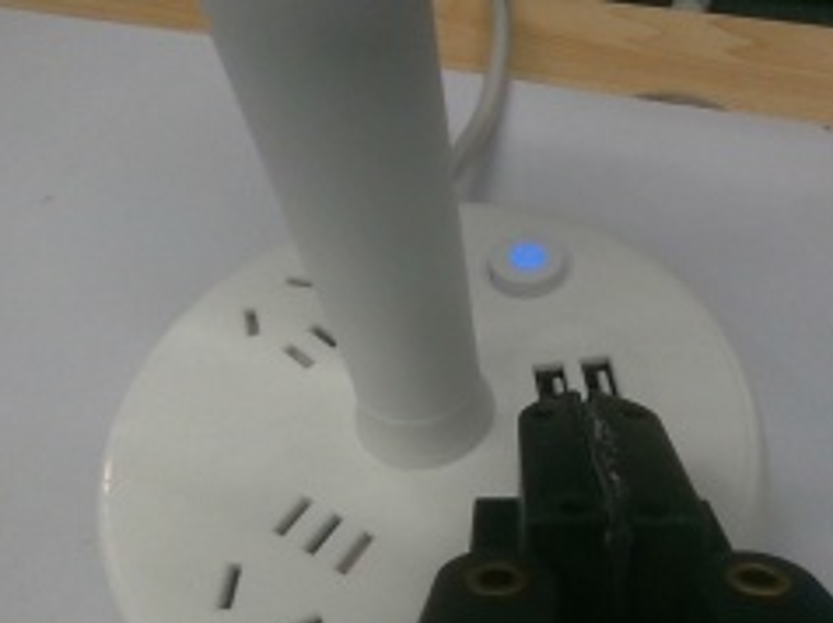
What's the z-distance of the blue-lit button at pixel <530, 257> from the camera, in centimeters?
The blue-lit button at pixel <530, 257> sits about 15.3cm away.
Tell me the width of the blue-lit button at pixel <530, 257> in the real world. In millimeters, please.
Around 15mm, I'd say.
